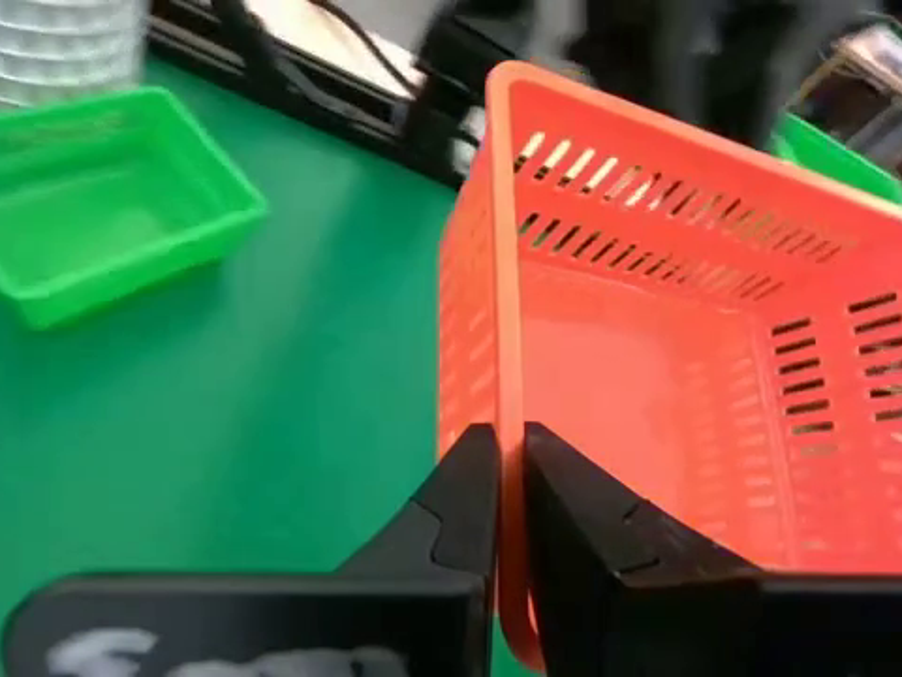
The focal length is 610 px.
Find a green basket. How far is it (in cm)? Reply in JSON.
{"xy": [87, 190], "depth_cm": 38.5}
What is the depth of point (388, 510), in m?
0.366
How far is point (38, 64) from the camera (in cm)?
34.5
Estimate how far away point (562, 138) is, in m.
0.152
